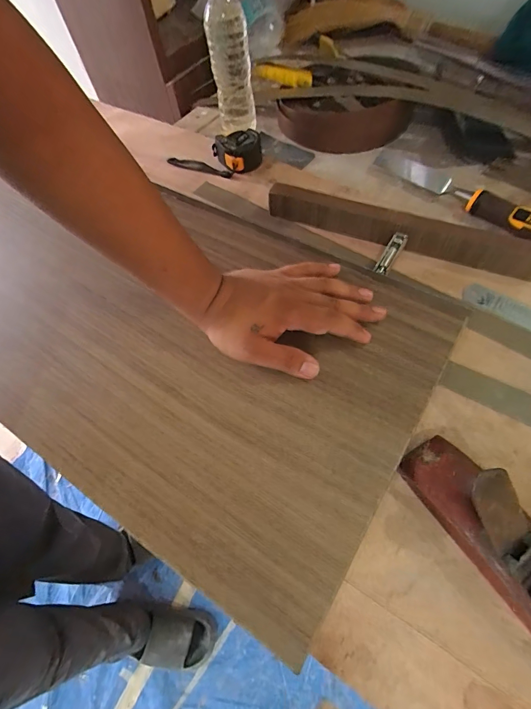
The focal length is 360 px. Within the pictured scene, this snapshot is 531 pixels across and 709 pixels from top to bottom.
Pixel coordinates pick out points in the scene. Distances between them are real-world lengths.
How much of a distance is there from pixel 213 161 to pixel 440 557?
0.589 meters

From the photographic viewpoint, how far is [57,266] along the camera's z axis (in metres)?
0.417

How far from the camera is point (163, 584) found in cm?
91.1

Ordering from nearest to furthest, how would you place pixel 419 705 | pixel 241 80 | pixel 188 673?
pixel 419 705 < pixel 241 80 < pixel 188 673

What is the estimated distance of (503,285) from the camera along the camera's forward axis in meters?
0.391

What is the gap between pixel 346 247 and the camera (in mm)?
431

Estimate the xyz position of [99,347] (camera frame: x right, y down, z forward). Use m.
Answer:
(-0.170, -0.007, 0.366)

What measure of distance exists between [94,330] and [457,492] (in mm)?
364

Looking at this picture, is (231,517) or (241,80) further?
(241,80)

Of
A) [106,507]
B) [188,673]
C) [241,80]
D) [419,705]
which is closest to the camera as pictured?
[419,705]

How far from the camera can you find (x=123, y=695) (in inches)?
32.81

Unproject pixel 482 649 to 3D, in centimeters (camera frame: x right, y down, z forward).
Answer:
(15.1, 20.6, 24.9)

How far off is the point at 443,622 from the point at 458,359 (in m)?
0.221

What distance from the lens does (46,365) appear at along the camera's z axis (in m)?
0.363

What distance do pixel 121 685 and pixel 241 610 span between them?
35.23 inches

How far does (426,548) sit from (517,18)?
801 mm

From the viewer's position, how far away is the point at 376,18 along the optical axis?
62.5cm

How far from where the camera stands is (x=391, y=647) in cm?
25.8

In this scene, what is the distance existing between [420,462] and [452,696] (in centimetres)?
15.2

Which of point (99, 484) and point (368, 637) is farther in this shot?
point (99, 484)

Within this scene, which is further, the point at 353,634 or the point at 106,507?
the point at 106,507

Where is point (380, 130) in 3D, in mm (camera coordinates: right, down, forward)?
(164, -319, 508)

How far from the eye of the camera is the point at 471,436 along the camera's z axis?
322 mm
